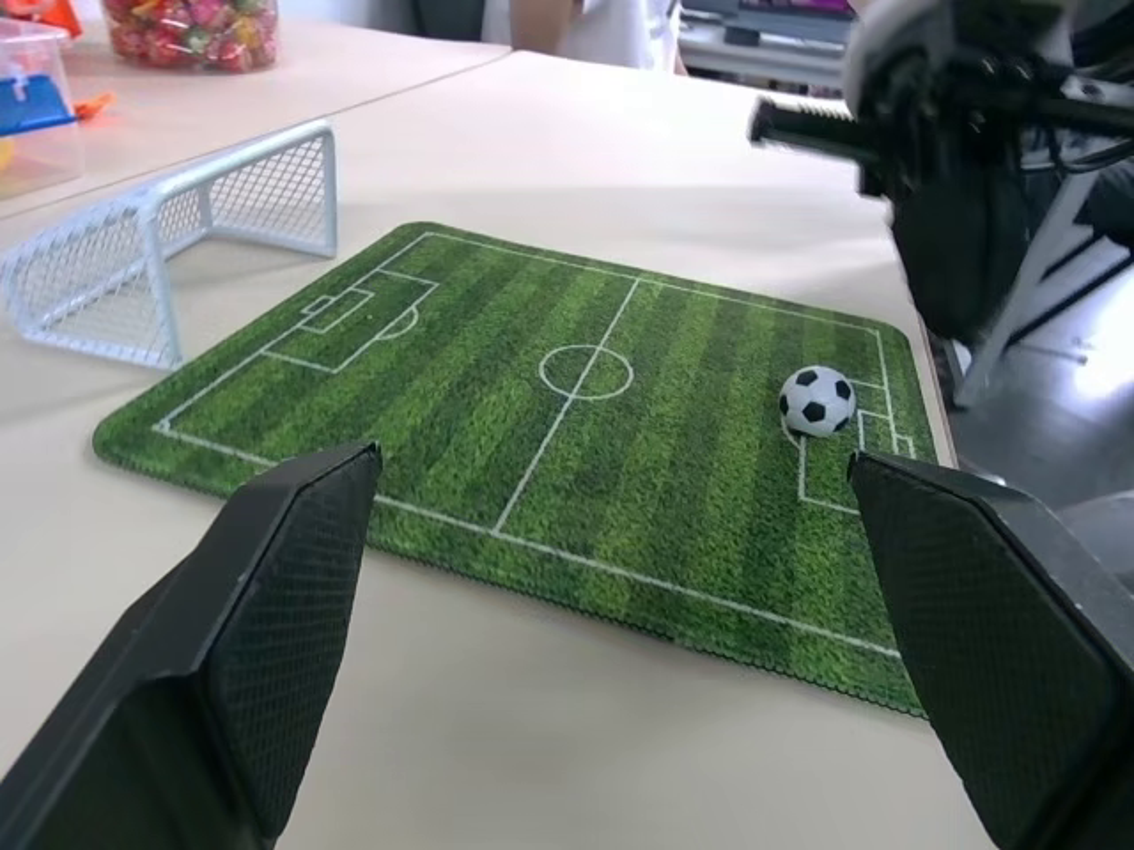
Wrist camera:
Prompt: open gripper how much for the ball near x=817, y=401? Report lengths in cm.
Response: roughly 2.4 centimetres

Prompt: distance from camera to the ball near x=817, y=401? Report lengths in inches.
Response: Close to 8.6 inches.

